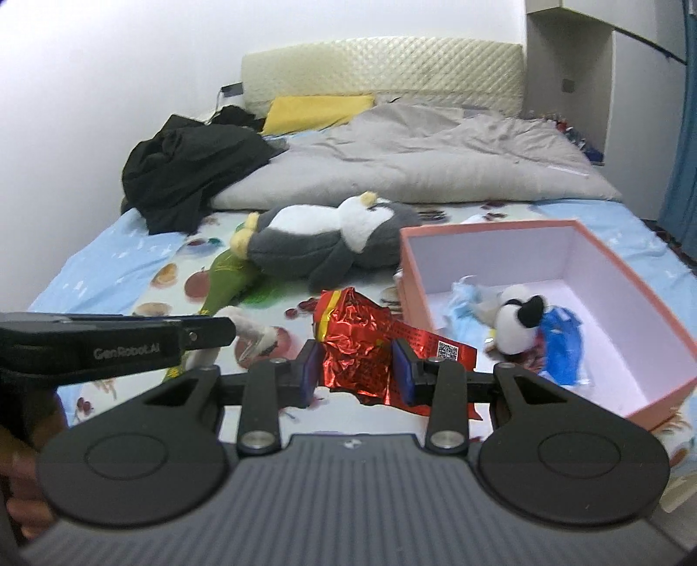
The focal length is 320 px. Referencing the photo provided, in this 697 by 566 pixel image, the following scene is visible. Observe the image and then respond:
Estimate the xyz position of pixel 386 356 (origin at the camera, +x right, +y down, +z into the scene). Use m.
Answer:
(0.014, 0.040, 0.143)

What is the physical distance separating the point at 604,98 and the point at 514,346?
1944 mm

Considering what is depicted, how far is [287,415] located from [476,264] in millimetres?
351

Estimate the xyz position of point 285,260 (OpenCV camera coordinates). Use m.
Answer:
(-0.108, -0.013, 0.499)

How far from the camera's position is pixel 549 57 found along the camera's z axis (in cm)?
148.8

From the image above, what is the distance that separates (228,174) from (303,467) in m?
0.927

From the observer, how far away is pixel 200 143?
0.817m

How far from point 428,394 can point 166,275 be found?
0.665 m

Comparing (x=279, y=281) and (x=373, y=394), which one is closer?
(x=373, y=394)

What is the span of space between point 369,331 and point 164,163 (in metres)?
0.855

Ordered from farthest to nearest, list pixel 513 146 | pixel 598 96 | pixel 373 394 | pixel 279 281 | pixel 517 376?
pixel 598 96 > pixel 513 146 > pixel 279 281 > pixel 373 394 > pixel 517 376

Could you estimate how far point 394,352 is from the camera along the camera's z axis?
5.05 inches

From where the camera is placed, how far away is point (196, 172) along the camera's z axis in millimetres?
808

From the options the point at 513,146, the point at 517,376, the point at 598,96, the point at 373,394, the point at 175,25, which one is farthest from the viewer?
the point at 175,25

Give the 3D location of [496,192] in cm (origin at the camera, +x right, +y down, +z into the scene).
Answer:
(35.9, -19.4, 74.3)

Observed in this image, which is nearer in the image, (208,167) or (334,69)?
(208,167)

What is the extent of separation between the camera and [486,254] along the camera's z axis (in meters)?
0.473

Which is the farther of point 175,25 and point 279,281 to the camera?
point 175,25

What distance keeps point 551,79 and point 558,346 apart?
2.134m

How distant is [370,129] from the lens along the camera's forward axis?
1131 mm

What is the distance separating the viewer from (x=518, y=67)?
1.564 metres

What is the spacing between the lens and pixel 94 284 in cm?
58.7

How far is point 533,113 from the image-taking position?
172.9 cm
